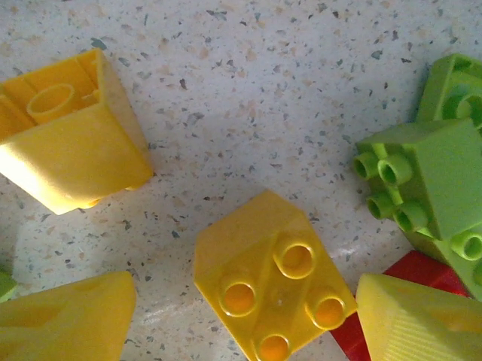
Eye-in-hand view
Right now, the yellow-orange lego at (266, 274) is 21 mm from the gripper tips.
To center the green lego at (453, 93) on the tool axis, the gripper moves 73 mm to the right and 54 mm up.
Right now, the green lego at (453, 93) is 98 mm from the gripper tips.
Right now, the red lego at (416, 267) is 69 mm from the gripper tips.
